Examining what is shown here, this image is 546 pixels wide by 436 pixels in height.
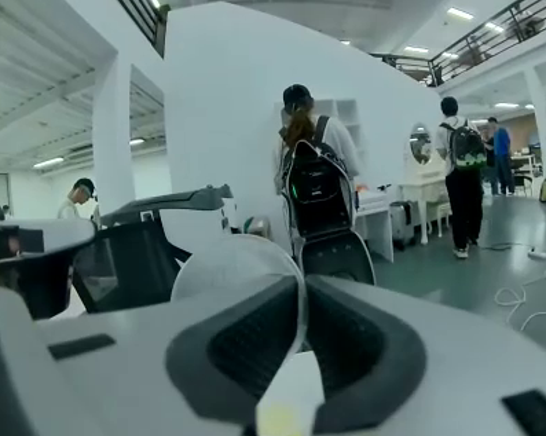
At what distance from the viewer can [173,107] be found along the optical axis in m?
2.066

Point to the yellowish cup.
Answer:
(284,429)

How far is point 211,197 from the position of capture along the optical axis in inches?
46.73

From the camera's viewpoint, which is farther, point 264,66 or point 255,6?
point 255,6

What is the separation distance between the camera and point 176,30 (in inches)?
73.94

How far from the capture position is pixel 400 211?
204.6cm

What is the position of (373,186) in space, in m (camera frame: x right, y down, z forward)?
(1.208, -0.352, 2.291)

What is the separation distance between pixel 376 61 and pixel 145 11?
313.0cm

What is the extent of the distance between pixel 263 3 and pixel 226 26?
3461mm

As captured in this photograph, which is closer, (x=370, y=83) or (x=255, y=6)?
(x=370, y=83)

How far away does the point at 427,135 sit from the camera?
222.1 cm

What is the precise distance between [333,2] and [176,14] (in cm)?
451.1

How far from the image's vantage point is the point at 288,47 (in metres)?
1.964

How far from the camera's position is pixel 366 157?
2.172 meters

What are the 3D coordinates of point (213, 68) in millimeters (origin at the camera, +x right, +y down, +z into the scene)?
(-750, -1696, 1992)

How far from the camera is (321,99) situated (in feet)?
6.440

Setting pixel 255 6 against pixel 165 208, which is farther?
pixel 255 6

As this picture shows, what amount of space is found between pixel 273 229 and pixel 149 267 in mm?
1560
